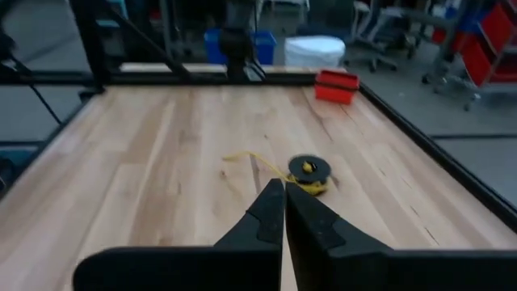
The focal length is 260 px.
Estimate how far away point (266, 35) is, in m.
2.323
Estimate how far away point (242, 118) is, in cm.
60.1
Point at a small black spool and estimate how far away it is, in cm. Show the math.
Location: (318, 175)
Endpoints: (289, 169), (330, 169)
Span in pixels = 330 - 289 = 41 px
Actual span: about 6.5 cm
Depth = focal length * actual span / span in pixels = 260 * 6.5 / 41 = 41.2 cm
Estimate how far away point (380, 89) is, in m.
2.877
